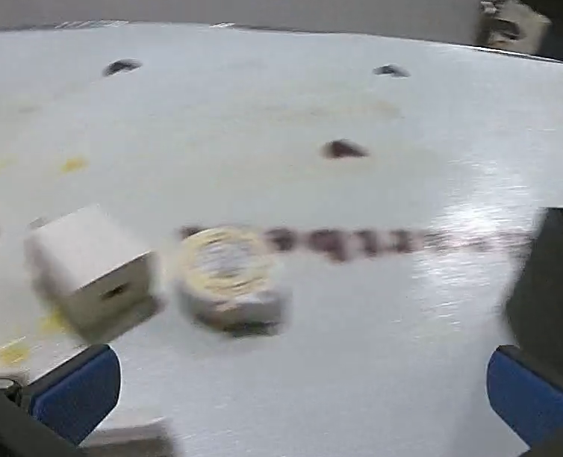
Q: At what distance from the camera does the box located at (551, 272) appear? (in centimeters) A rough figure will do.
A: 24
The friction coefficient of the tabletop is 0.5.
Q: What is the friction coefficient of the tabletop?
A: 0.5
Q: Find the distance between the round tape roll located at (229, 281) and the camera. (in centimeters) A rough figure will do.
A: 27
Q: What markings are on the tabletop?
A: It has scattered dark and yellow spots and a row of blurry dark red lettering.
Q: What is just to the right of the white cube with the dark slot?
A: A round, pale yellow and white object
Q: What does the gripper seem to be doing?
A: It seems to be moving over the table towards small objects, perhaps to pick one up.
